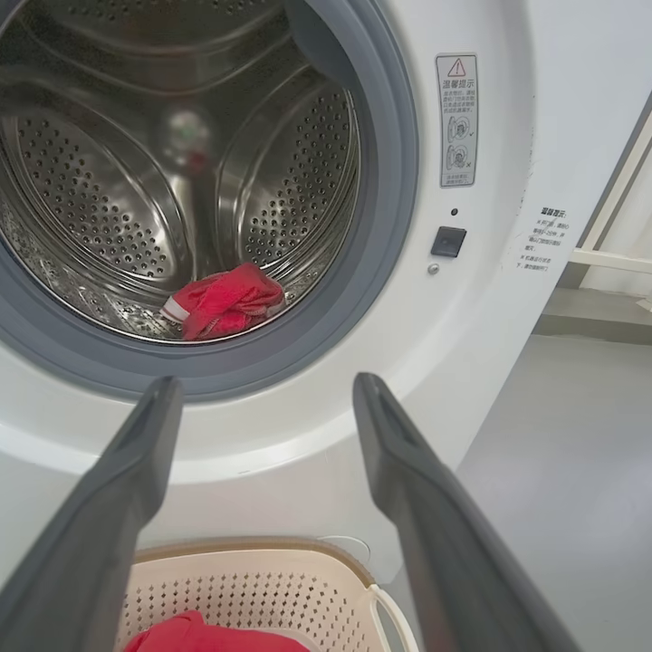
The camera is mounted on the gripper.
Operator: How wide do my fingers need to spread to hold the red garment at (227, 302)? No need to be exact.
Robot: 6 cm.
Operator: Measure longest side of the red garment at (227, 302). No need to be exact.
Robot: 10 cm.
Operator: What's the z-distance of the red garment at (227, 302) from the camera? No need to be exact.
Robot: 40 cm.
